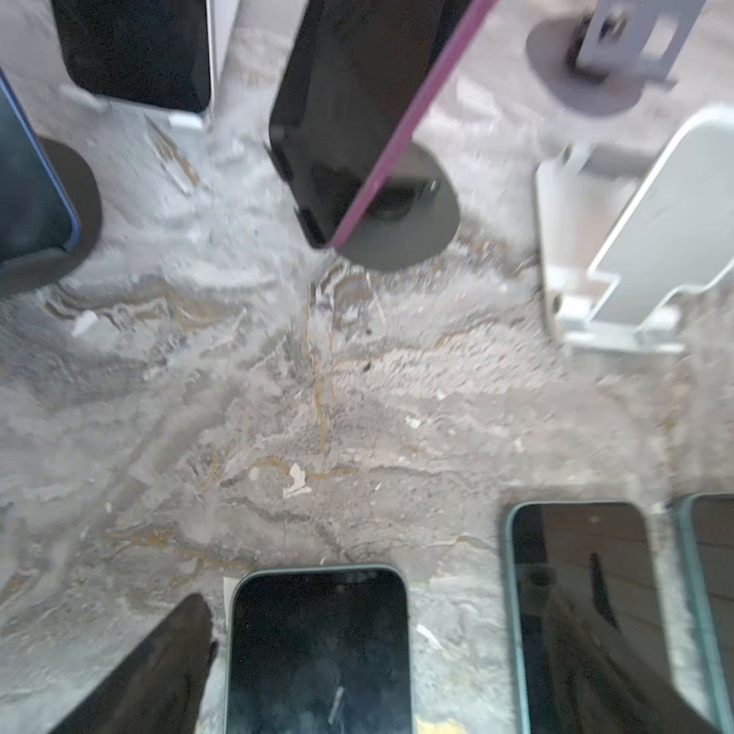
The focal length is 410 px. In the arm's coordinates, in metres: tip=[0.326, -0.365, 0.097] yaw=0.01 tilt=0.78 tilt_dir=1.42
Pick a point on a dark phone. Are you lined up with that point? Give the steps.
Dark phone: pixel (319, 655)
Spot straight below the gripper: (342, 574)
Error right in the picture ≈ -0.008 m
Error up in the picture ≈ -0.028 m
Picture right, in the arm's axes = (cos(yaw), sin(yaw)) = (cos(0.01), sin(0.01)) = (1.000, 0.010)
Picture up, in the arm's axes = (-sin(yaw), cos(yaw)) = (-0.010, 1.000)
Move = error right * picture right + error up * picture up = -0.008 * (1.000, 0.010) + (-0.028) * (-0.010, 1.000) = (-0.008, -0.028) m
Target = tip + move = (0.326, -0.365) + (-0.008, -0.028) = (0.318, -0.393) m
Length of the move = sqrt((-0.008)^2 + (-0.028)^2) = 0.029 m
Lined up (within 0.02 m)? 0.029 >= 0.02, so no
